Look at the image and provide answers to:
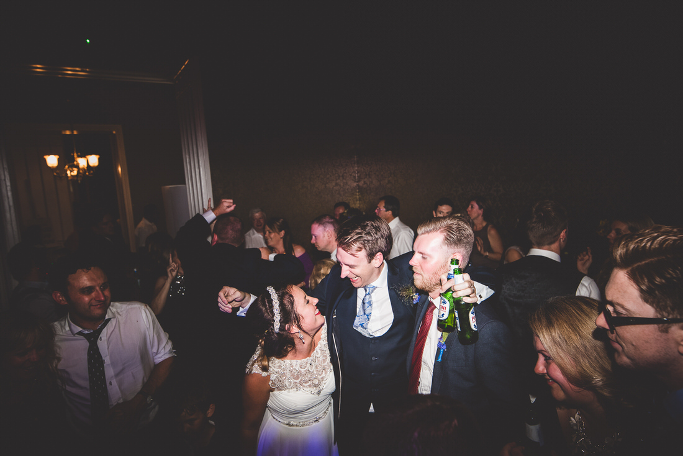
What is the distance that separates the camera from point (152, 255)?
326 cm

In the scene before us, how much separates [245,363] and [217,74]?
4.84 metres

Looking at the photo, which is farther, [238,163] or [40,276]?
[238,163]

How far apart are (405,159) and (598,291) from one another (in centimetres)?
473

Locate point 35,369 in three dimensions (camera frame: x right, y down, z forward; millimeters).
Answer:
(-1711, 794, 1792)

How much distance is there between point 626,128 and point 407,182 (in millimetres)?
3350

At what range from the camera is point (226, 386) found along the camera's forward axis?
264 centimetres

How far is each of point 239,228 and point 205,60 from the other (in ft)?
13.1

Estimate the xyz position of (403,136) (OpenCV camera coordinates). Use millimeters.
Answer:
(1240, -1826, 6430)

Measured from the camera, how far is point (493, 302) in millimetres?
1844

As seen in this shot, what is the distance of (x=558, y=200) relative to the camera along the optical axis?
4.42 meters

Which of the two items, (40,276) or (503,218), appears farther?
(503,218)

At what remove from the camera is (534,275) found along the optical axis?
2188 mm

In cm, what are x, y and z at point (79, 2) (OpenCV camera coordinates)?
(-292, -251, 356)

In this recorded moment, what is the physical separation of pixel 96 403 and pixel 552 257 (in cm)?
311

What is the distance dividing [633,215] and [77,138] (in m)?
10.4

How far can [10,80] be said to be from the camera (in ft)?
18.4

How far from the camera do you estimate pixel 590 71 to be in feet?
12.8

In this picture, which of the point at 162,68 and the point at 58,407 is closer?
the point at 58,407

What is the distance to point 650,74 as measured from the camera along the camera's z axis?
3.47 m

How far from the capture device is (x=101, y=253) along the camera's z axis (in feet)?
12.8

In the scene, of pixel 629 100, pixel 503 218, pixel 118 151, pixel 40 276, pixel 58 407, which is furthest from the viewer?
pixel 118 151

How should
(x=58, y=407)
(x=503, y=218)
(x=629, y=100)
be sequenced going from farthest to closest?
1. (x=503, y=218)
2. (x=629, y=100)
3. (x=58, y=407)
